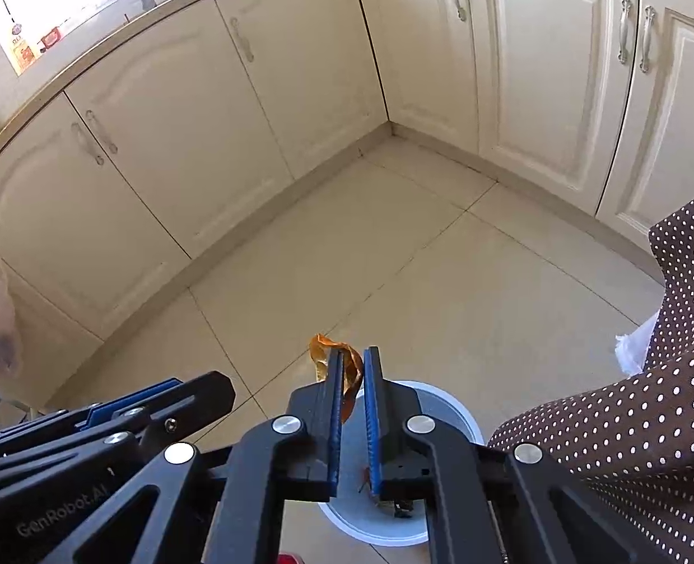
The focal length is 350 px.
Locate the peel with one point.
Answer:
(347, 373)

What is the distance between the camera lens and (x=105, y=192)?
705 mm

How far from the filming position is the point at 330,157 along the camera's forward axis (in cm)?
112.4

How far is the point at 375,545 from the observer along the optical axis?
0.551 m

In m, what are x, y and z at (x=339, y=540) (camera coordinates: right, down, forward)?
(-0.018, 0.539, 0.571)

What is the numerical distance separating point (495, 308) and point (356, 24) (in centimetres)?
93.1

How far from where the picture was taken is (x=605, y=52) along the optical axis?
0.410m

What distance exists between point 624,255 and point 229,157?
3.760 ft

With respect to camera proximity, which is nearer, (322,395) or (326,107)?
(322,395)

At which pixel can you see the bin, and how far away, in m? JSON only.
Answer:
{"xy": [459, 416], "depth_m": 0.442}

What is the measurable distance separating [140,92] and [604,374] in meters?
1.270

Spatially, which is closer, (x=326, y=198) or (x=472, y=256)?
(x=472, y=256)

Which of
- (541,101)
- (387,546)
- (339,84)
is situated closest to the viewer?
(387,546)

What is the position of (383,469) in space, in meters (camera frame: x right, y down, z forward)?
(0.008, 0.040, 0.066)

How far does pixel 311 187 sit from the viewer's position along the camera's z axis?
1.164 metres

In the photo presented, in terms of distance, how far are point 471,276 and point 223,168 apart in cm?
74.0

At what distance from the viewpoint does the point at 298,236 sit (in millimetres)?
1076

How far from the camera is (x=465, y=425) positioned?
1.412 feet

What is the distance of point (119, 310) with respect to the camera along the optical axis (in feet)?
2.992
